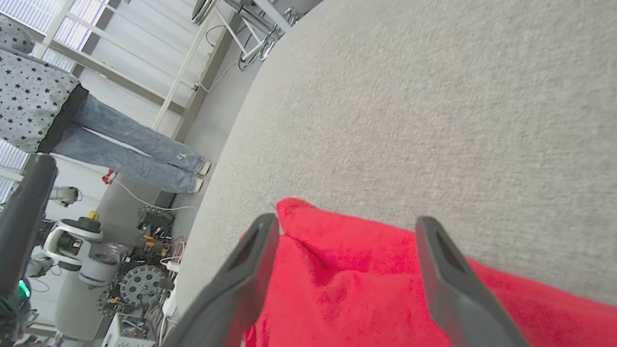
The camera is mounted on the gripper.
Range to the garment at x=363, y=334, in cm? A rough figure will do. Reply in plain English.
The garment at x=363, y=334 lies at roughly 15cm from the camera.

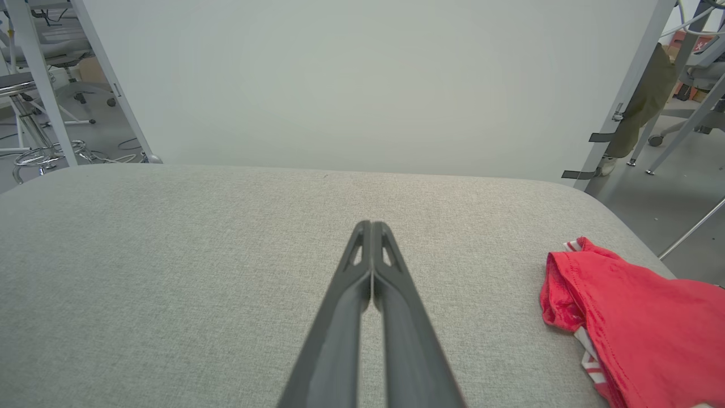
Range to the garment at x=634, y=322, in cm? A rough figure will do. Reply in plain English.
The garment at x=634, y=322 lies at roughly 22cm from the camera.

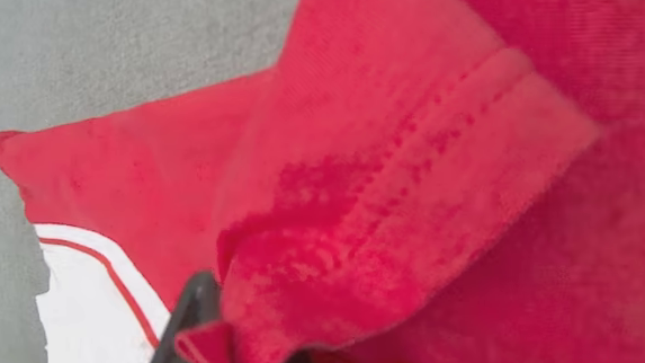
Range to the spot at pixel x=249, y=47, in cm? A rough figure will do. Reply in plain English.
The spot at pixel x=249, y=47 lies at roughly 21cm from the camera.

